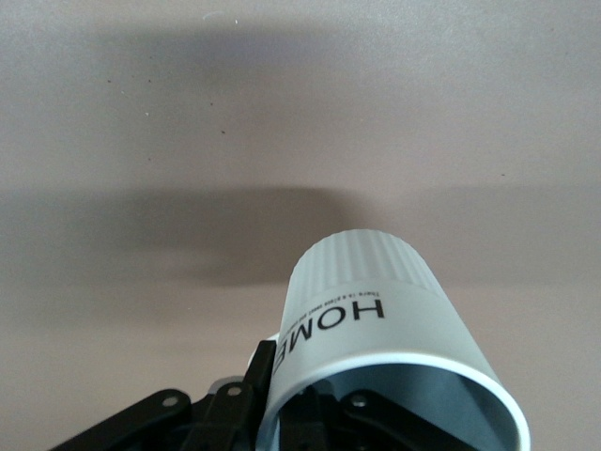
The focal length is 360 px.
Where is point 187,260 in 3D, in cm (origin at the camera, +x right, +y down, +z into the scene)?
(-9.4, 2.7, 29.4)

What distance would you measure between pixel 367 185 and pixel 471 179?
7.1cm

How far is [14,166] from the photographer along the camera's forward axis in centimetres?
26.2

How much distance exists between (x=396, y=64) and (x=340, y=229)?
118 millimetres

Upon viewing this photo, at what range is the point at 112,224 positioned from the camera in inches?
11.08

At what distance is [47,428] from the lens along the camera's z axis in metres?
0.421

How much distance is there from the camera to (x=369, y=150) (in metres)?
0.243

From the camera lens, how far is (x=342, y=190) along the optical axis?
0.846ft

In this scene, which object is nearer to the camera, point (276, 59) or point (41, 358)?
point (276, 59)

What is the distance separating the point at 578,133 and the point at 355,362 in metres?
0.230

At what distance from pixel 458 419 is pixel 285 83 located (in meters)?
0.198

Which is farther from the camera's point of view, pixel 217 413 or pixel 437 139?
pixel 437 139

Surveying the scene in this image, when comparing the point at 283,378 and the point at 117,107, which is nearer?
the point at 283,378

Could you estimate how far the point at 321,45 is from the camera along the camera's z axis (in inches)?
8.43

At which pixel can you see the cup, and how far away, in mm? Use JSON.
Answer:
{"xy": [375, 329], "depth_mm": 107}

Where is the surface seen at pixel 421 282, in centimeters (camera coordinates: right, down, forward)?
(4.5, 2.1, 13.7)

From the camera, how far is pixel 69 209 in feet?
0.910

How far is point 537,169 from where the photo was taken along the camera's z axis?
0.243 m
